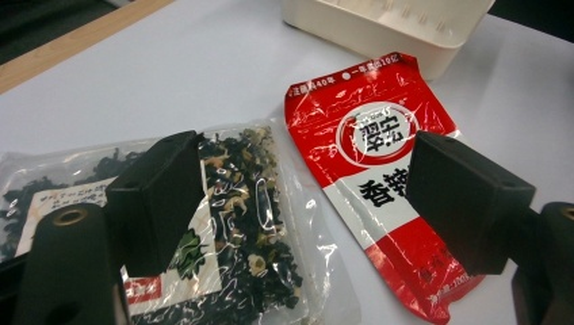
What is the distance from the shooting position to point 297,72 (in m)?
0.33

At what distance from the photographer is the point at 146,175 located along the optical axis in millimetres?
76

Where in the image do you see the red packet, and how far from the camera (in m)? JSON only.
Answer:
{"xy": [378, 148], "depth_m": 0.273}

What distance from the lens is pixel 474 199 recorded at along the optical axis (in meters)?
0.08

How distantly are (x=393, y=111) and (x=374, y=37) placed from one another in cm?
9.6

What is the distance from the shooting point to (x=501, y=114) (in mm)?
319

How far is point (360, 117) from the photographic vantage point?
0.28 m

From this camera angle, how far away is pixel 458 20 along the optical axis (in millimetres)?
378

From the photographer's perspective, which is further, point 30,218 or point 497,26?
point 497,26

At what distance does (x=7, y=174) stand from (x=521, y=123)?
47.8cm

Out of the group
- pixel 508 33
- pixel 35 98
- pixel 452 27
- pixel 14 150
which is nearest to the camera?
pixel 14 150

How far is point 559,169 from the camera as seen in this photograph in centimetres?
28.1

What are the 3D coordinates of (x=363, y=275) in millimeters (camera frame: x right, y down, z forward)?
(55, 81, 211)

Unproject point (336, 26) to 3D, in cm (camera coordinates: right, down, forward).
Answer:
(5.8, -15.8, 34.0)

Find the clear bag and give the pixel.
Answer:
(251, 224)

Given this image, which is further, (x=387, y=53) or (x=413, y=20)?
(x=413, y=20)

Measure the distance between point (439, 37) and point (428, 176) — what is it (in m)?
0.37

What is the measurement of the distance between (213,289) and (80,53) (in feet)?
1.02

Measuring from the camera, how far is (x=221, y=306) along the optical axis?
0.17 meters
